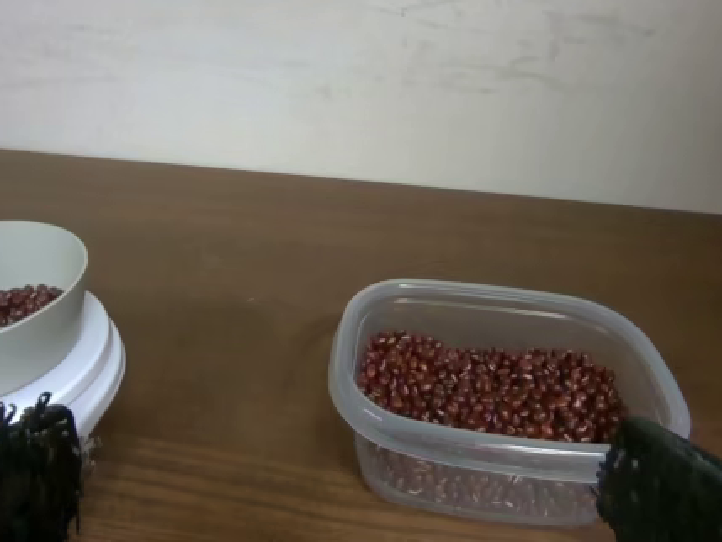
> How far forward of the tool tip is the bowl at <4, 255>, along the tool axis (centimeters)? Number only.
22.2
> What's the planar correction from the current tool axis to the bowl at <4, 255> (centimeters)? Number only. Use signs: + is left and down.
(21.0, 7.5)
